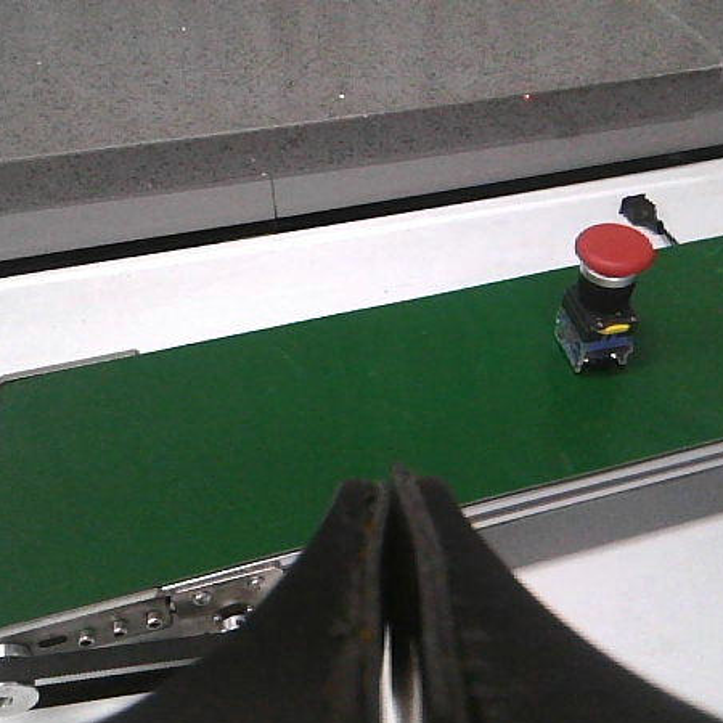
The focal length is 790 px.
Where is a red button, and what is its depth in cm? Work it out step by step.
Position in the image: (614, 249)
Edges: (577, 250), (654, 250)
Size in pixels = 654 - 577 = 77 px
Actual size ≈ 3.7 cm
Distance from the camera = focal length * actual size / size in pixels = 790 * 3.7 / 77 = 38.0 cm
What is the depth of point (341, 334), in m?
0.462
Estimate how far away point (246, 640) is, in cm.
7.1
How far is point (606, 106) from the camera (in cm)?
63.4
